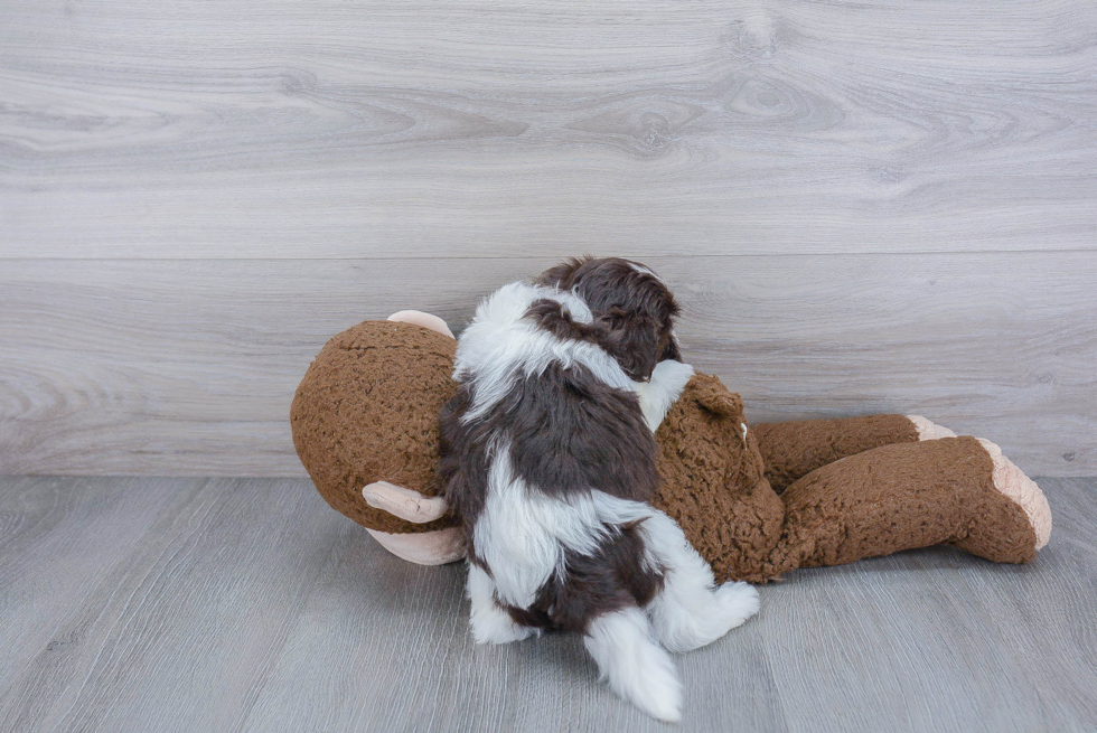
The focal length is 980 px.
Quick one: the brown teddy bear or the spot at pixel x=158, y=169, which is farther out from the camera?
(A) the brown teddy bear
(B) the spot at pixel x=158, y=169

B

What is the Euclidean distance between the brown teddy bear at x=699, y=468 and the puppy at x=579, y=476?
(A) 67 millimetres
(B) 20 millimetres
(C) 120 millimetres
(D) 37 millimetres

C

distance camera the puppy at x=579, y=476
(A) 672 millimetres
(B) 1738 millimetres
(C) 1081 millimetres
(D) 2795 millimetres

A

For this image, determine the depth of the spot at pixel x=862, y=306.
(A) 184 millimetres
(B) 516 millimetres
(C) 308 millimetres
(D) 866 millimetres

D

